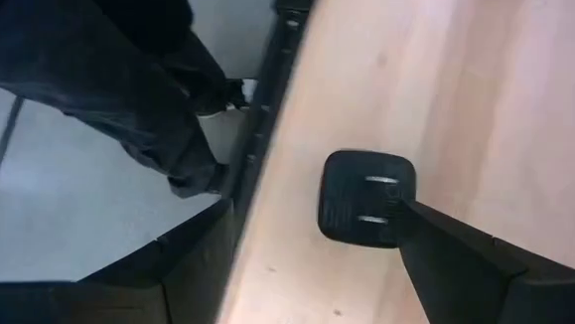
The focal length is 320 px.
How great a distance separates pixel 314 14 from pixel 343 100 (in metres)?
0.052

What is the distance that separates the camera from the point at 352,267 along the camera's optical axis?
0.148 m

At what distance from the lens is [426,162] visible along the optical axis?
0.473 ft

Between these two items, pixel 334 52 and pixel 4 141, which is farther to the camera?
pixel 4 141

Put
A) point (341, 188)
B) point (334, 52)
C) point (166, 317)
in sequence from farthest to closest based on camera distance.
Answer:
point (334, 52)
point (341, 188)
point (166, 317)

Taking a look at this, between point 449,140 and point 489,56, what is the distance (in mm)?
42

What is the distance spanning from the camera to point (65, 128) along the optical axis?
1336 millimetres

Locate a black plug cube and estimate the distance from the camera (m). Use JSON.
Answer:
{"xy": [365, 198], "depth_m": 0.112}

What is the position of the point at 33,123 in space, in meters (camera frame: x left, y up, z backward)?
(1.104, 0.166, -1.407)

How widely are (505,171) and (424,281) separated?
0.248 ft

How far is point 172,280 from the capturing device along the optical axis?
61mm

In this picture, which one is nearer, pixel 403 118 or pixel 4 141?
pixel 403 118

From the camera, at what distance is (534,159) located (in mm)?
130

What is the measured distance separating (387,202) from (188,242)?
68mm

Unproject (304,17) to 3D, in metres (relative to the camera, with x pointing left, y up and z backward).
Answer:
(-0.009, 0.078, -0.175)

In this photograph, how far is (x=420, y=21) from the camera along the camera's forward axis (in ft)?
0.506

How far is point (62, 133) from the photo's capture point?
4.385ft

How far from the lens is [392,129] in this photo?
0.151m
